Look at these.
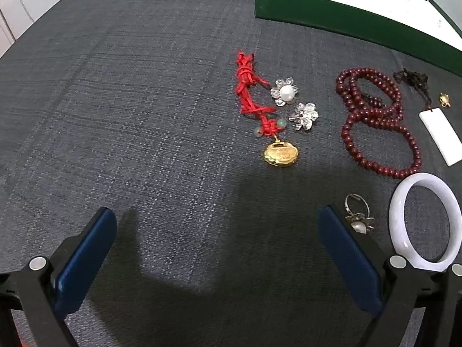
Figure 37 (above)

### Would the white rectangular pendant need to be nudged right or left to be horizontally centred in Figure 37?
left

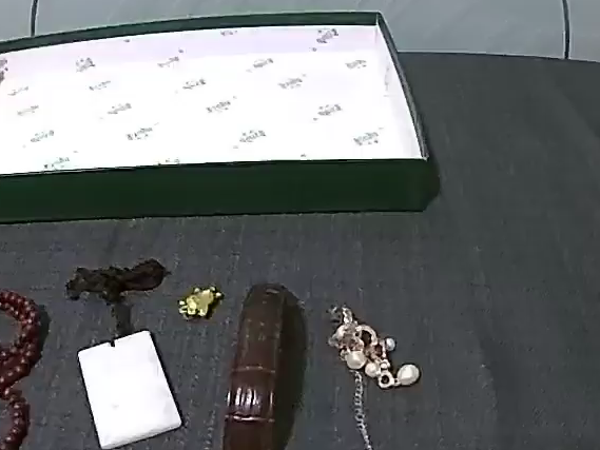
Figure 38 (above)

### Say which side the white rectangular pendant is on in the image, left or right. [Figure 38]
left

